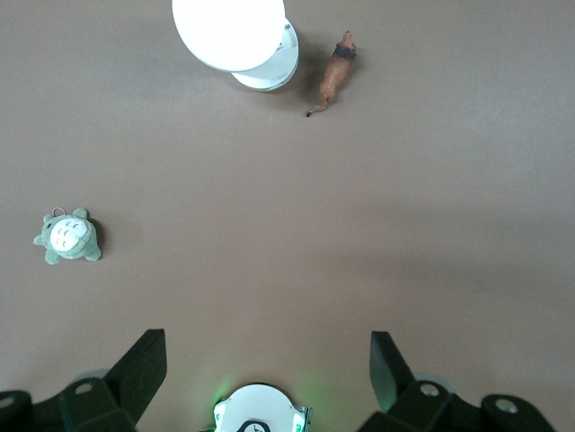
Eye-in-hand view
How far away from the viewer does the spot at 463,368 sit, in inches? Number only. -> 27.1
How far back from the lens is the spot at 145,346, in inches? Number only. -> 5.2
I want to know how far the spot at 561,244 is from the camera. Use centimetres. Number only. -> 62.2
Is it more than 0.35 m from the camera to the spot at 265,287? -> yep
